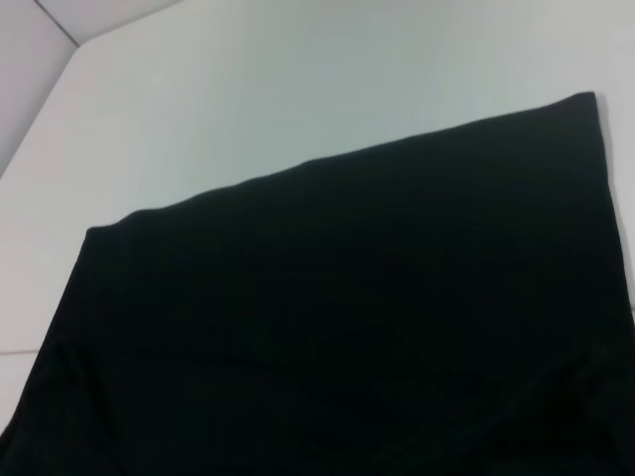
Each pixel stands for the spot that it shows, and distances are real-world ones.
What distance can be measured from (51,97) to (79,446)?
0.664m

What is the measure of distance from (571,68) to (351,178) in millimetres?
191

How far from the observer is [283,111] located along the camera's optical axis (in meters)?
0.631

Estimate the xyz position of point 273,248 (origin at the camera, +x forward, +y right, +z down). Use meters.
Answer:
(0.514, -0.043, 0.008)

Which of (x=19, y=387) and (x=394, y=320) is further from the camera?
(x=19, y=387)

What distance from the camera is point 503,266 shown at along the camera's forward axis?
399 mm

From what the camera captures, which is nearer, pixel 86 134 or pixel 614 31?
pixel 614 31

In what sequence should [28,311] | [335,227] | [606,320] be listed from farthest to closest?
[28,311] > [335,227] > [606,320]

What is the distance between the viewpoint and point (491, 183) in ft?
1.450

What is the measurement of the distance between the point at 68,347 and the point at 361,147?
1.088 ft

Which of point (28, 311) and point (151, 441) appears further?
point (28, 311)

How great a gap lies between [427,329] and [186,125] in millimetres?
437

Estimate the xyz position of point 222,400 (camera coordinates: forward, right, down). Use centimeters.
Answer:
(44.8, -7.5, 11.9)

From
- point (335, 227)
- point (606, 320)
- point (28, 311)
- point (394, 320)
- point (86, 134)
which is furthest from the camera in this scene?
point (86, 134)

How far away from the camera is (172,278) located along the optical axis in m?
0.557

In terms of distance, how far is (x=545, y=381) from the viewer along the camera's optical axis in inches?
13.55

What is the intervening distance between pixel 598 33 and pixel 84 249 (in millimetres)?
537

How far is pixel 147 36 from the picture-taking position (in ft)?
3.034

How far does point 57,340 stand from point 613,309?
48.8cm

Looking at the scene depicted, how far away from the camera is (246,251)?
1.735ft

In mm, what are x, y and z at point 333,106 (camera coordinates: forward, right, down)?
(593, 10, -131)

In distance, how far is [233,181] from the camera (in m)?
0.601

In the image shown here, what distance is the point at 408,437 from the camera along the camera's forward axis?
1.197 feet
